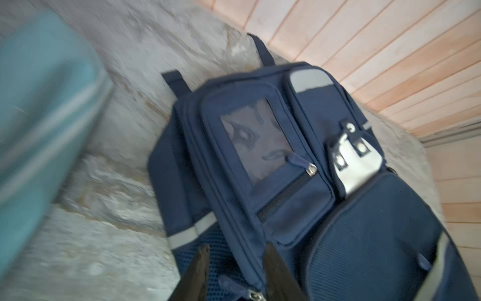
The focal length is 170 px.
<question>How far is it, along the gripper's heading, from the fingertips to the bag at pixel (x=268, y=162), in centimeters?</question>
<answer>10.1 centimeters</answer>
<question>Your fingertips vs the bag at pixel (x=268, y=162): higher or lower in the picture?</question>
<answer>lower</answer>
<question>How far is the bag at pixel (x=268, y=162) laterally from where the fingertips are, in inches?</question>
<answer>right by 1.5 inches</answer>
